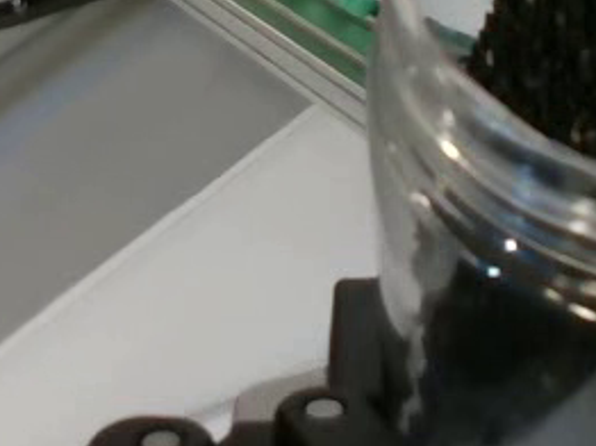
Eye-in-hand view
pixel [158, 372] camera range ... 0.847 m
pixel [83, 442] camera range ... 0.826 m
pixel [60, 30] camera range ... 1.119 m
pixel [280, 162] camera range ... 0.940 m
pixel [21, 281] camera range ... 0.943 m
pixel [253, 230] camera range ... 0.903 m
